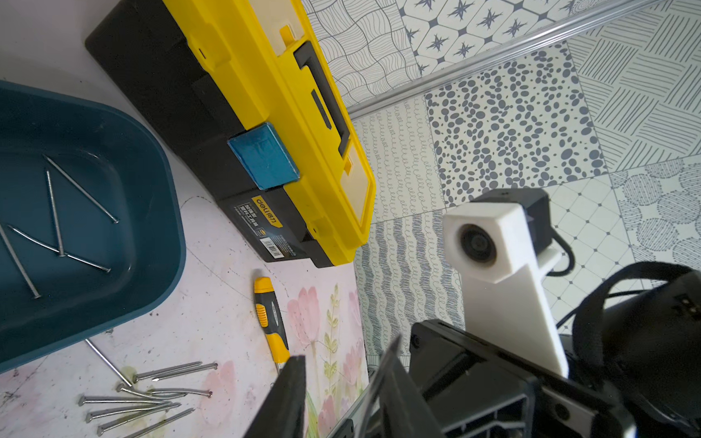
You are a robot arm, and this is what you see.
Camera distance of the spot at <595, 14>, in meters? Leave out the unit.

0.626

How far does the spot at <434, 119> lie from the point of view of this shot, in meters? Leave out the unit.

0.786

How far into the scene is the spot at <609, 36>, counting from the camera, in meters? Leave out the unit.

0.629

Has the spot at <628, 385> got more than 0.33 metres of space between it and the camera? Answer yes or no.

no

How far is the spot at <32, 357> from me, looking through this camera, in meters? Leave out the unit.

0.161

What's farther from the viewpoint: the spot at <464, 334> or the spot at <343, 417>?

spot at <343, 417>

